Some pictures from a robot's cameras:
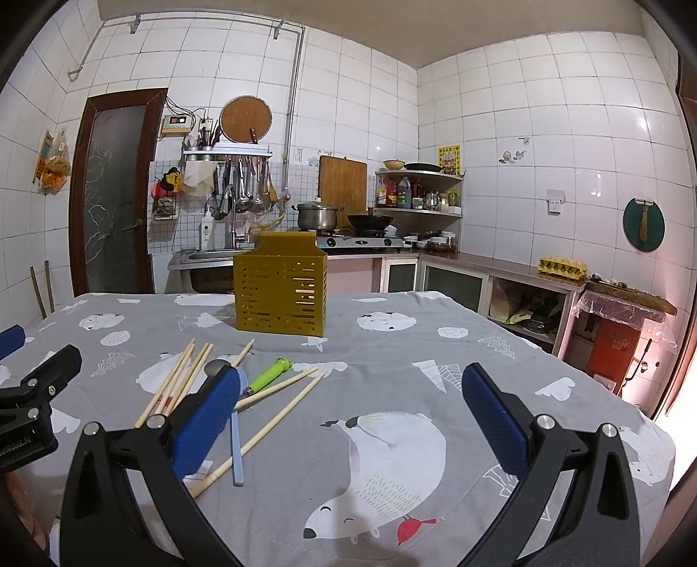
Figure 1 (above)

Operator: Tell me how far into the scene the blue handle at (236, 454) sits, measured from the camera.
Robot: 0.18 metres.
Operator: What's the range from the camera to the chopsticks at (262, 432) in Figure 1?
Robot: 0.21 metres.
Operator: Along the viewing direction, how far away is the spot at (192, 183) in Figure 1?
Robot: 1.27 metres.
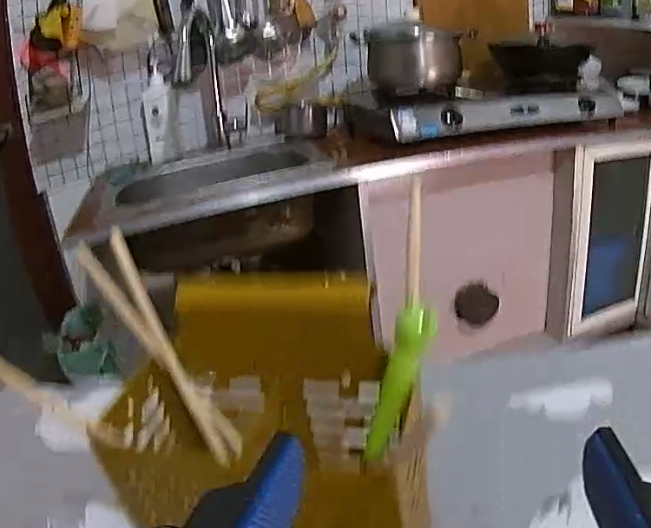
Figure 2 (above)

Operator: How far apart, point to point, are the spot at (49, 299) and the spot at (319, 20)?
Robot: 1.17 metres.
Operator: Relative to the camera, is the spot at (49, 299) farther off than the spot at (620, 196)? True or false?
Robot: True.
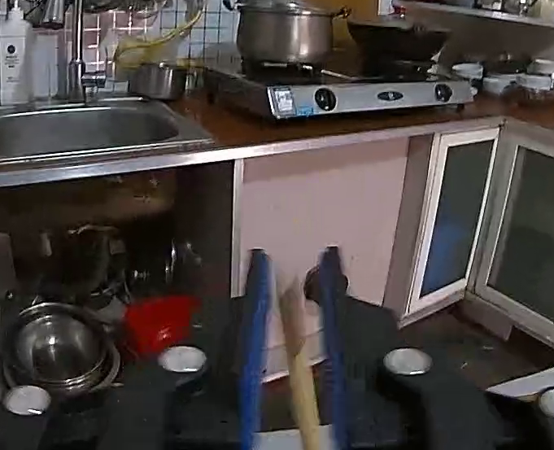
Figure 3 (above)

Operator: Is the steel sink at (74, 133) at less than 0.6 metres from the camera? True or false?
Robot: False.
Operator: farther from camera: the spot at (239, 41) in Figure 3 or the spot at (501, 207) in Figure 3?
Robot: The spot at (501, 207) in Figure 3.
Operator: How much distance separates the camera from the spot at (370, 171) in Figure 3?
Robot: 1.26 metres.
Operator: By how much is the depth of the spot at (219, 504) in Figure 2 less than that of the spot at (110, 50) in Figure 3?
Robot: 1.15 metres.
